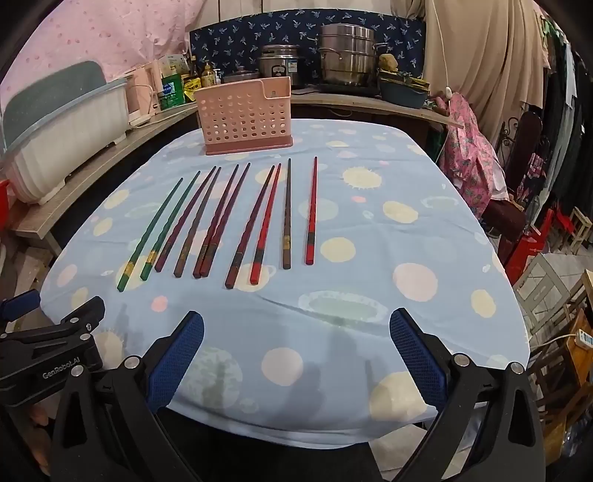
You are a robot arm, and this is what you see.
Are the camera and pixel x=314, y=283 separated by more than 10 in? Reply YES or NO.
Answer: NO
What is the distance between the camera and pixel x=312, y=362, in inches?
Answer: 6.0 in
Find the depth of pixel x=252, y=260. Answer in inches.
Answer: 8.8 in
Distance of pixel x=216, y=165 from the lens, in inches?
Answer: 15.0 in
Less than 3 in between the lens and pixel x=201, y=367? Reply YES or NO.
Answer: NO
For this image, determine the depth of pixel x=436, y=355. Answer in inches.
Answer: 2.7 in
